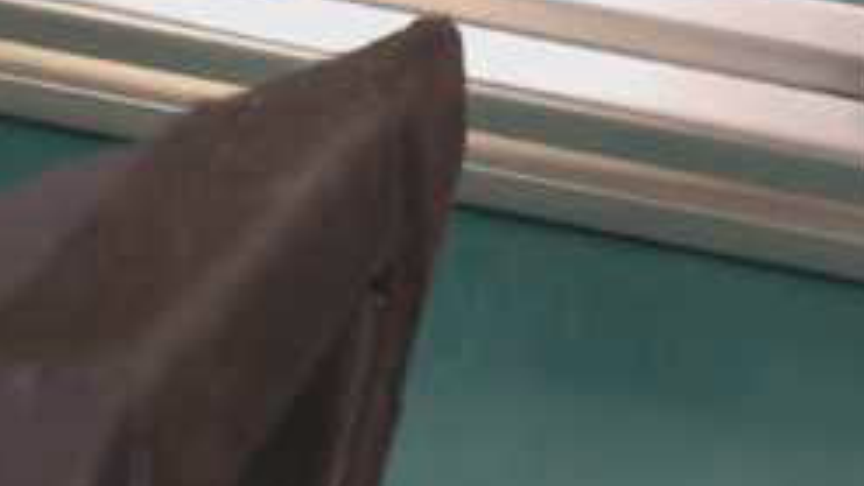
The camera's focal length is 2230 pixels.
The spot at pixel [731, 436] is 0.0 cm above the table.
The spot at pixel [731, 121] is 2.6 cm above the table.
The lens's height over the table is 28.2 cm.
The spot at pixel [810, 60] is 2.4 cm above the table.
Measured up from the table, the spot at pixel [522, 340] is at 0.0 cm.
